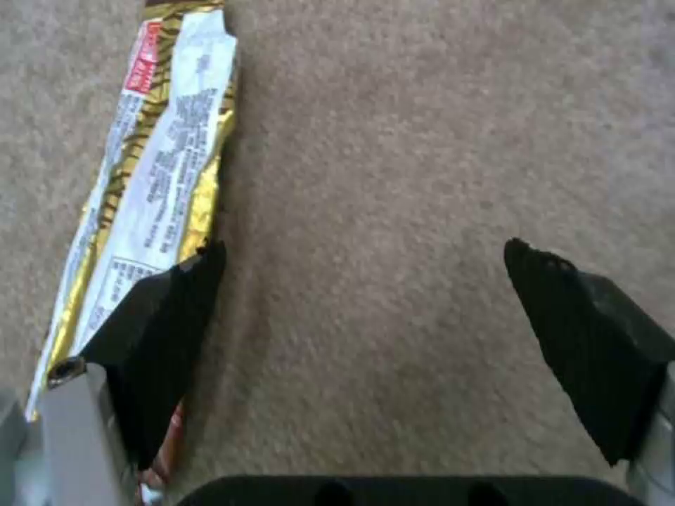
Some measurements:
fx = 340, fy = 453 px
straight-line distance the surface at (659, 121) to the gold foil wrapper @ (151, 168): 8.8 in.
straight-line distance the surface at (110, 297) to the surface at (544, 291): 6.0 in.
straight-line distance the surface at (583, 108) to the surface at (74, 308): 8.9 in.
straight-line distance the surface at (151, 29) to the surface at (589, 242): 8.7 in.
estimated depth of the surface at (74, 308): 5.3 in.
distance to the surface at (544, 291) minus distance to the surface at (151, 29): -3.0 in.
